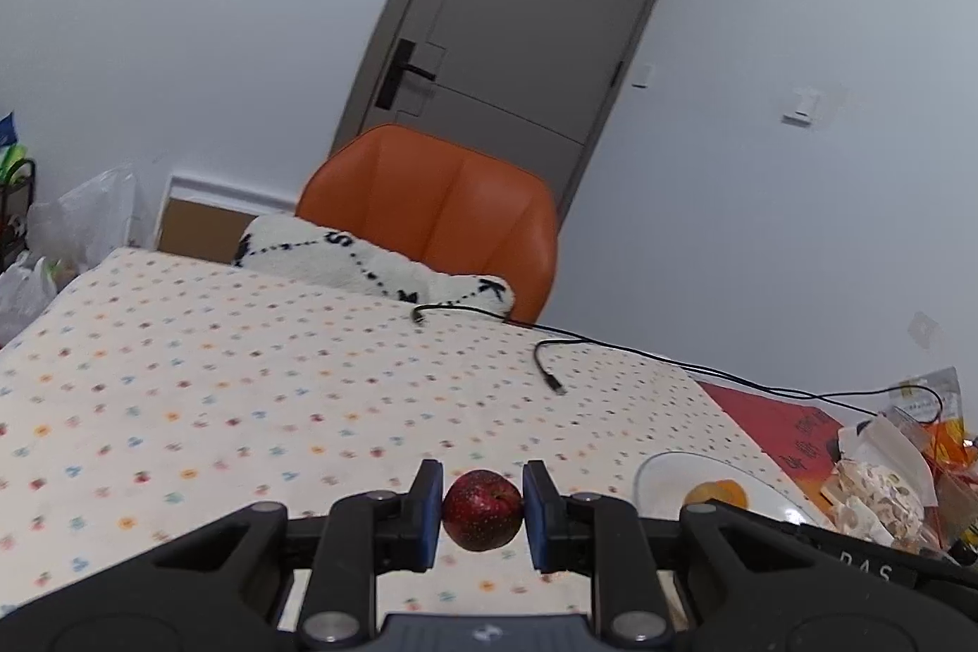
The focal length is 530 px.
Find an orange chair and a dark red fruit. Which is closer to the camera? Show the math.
Orange chair: pixel (435, 202), depth ≈ 94.6 cm
Dark red fruit: pixel (482, 511), depth ≈ 13.5 cm
Depths: 13.5 < 94.6
Closer to the camera: dark red fruit
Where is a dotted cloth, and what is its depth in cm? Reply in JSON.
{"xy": [209, 385], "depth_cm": 29.6}
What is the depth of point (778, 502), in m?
0.37
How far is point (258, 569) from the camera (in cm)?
7.5
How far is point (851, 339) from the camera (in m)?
0.88
